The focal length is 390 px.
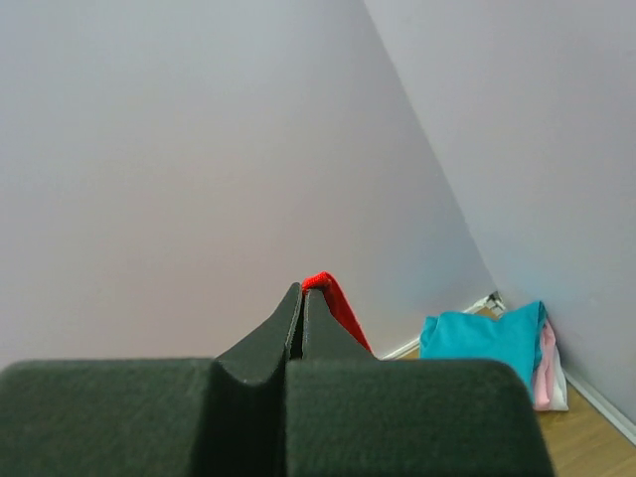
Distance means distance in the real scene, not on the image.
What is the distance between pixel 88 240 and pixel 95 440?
78.6 cm

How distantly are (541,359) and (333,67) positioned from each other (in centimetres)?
60.3

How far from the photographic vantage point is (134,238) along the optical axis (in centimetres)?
71.7

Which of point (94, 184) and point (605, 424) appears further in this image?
point (94, 184)

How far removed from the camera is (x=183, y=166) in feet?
2.236

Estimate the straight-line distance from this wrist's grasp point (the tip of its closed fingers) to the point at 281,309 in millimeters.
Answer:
33

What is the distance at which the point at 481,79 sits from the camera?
0.477 meters

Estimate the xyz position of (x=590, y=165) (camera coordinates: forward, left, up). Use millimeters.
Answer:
(388, -272, 76)

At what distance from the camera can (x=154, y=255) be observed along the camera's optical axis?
73.8 centimetres

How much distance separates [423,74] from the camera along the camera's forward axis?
0.604 meters

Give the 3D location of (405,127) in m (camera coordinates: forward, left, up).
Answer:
(0.723, -0.158, 0.210)

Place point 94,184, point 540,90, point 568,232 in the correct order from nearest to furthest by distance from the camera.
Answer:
point 540,90
point 568,232
point 94,184

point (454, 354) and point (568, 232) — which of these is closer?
point (568, 232)

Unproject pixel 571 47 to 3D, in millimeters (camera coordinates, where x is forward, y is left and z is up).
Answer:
(329, -214, 165)

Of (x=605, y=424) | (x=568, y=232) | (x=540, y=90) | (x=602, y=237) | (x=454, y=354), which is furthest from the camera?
(x=454, y=354)

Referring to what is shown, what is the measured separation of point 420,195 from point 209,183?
0.410m

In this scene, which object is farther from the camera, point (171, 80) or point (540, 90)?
point (171, 80)

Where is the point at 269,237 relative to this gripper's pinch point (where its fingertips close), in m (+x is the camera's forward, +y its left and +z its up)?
(0.614, 0.093, 0.027)

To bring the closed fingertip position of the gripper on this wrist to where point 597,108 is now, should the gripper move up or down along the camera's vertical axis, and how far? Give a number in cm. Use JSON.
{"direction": "up", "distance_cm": 13.6}

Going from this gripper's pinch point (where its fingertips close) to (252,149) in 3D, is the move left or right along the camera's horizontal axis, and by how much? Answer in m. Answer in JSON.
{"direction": "left", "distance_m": 0.114}

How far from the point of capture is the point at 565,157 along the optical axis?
0.415 metres

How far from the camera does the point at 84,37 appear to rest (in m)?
0.578

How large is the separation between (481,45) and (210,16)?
407 mm

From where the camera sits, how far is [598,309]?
527 millimetres

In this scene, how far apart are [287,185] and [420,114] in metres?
0.275

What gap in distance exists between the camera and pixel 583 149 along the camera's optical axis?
0.384 meters

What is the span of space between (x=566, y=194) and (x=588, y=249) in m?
0.080
